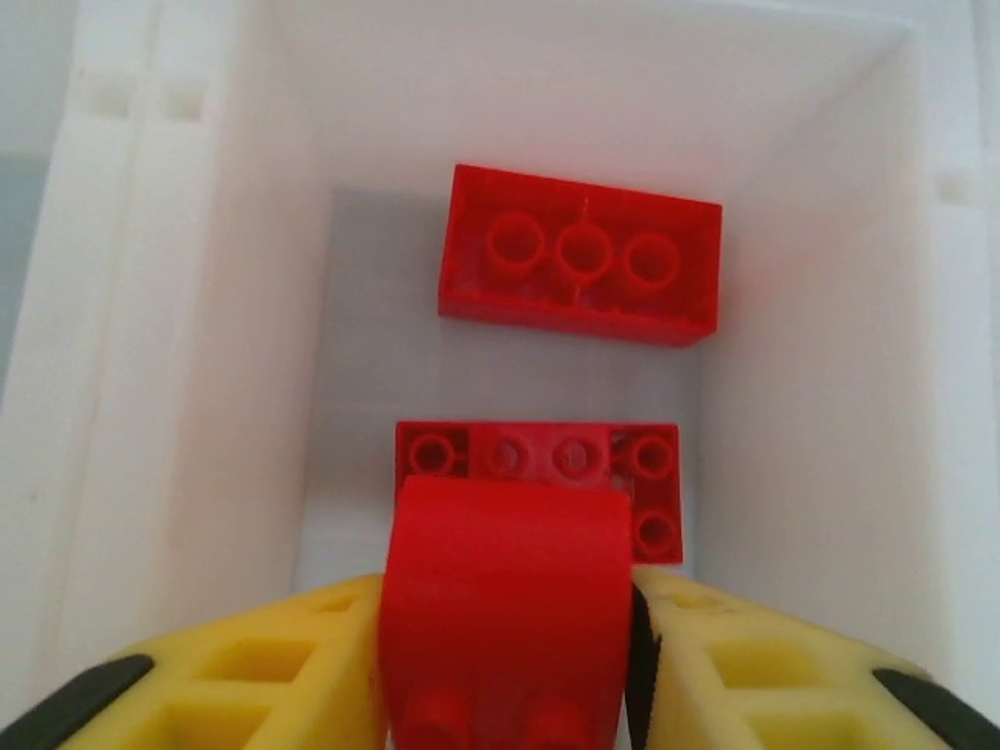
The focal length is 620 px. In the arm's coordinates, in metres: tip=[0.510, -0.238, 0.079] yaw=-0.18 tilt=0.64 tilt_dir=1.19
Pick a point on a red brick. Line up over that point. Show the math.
Red brick: pixel (503, 602)
Going straight down, the gripper lands at: (500, 604)
Gap right in the image ≈ -0.003 m
Gap up in the image ≈ 0.004 m
Image right, in the arm's axes = (cos(yaw), sin(yaw)) = (cos(-0.18), sin(-0.18)) = (0.984, -0.179)
Image up, in the arm's axes = (-sin(yaw), cos(yaw)) = (0.179, 0.984)
Move = gap right × image right + gap up × image up = -0.003 × (0.984, -0.179) + 0.004 × (0.179, 0.984) = (-0.002, 0.004) m
New position = tip + move = (0.510, -0.238) + (-0.002, 0.004) = (0.508, -0.234) m
Distance to move = √((-0.002)² + 0.004²) = 0.004 m
Lined up already (within 0.02 m)? 0.004 < 0.02, so yes
